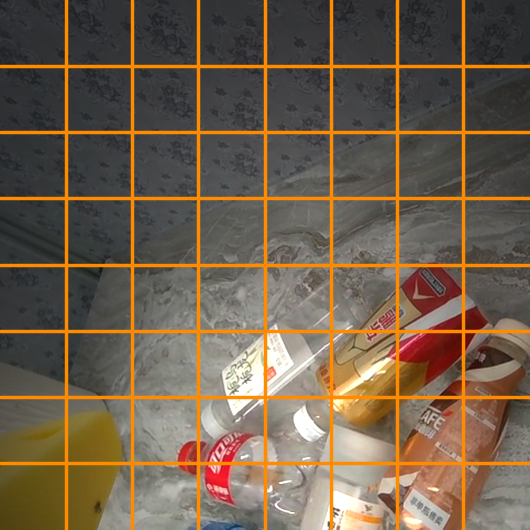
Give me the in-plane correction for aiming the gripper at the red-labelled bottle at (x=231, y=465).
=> For the TCP to aim directly at the red-labelled bottle at (x=231, y=465), the required in-plane correction is 8.1 cm left and 23.9 cm down.
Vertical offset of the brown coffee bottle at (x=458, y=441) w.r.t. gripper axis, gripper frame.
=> The tool-frame vertical offset from the gripper line to the brown coffee bottle at (x=458, y=441) comes out to 15.4 cm down.
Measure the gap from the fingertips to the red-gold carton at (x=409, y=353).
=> Measured at the fingertips, my distance to the red-gold carton at (x=409, y=353) is 24.3 cm.
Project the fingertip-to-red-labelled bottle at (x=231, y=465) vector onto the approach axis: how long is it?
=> Depth-wise, along the approach, the red-labelled bottle at (x=231, y=465) lies in front of the fingers by 19.0 cm.
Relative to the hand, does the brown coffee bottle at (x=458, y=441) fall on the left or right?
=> Horizontally, the brown coffee bottle at (x=458, y=441) is offset from the gripper to the right.
